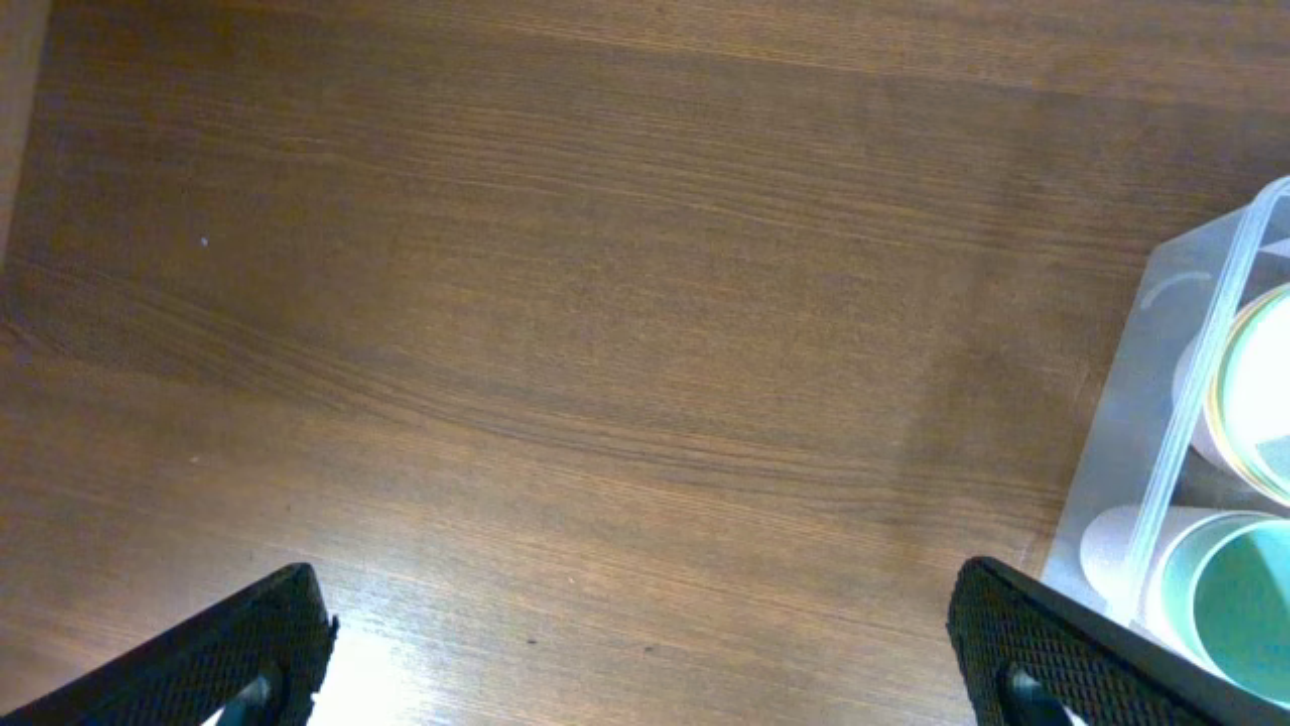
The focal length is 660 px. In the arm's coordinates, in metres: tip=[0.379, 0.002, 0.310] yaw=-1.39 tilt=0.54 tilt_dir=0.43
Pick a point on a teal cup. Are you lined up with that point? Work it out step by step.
Teal cup: pixel (1224, 575)
Where the gripper would land: (718, 452)
Error right in the picture ≈ 0.234 m
Error up in the picture ≈ -0.046 m
Picture right, in the arm's axes = (cos(yaw), sin(yaw)) = (cos(-1.39), sin(-1.39)) = (0.180, -0.984)
Picture up, in the arm's axes = (-sin(yaw), cos(yaw)) = (0.984, 0.180)
Move = error right × picture right + error up × picture up = 0.234 × (0.180, -0.984) + (-0.046) × (0.984, 0.180) = (-0.003, -0.239) m
Goal = tip + move = (0.379, 0.002) + (-0.003, -0.239) = (0.376, -0.237) m
Length of the move = √((-0.003)² + (-0.239)²) = 0.239 m
Lined up (within 0.02 m)? 0.239 ≥ 0.02, so no
